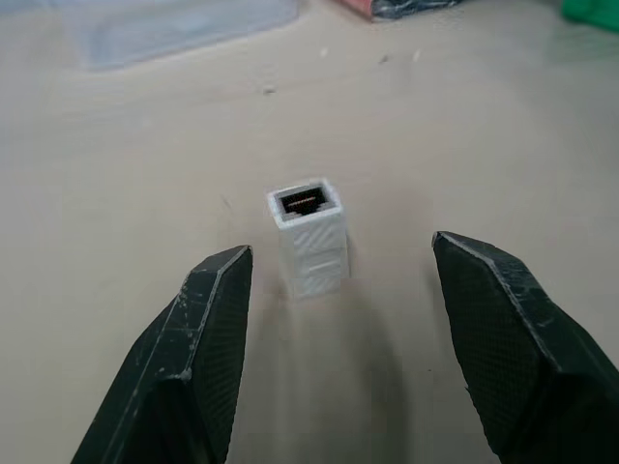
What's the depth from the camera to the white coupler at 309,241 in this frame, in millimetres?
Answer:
108 mm
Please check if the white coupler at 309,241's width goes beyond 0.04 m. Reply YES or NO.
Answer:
NO
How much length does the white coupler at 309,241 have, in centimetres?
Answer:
3.5 cm
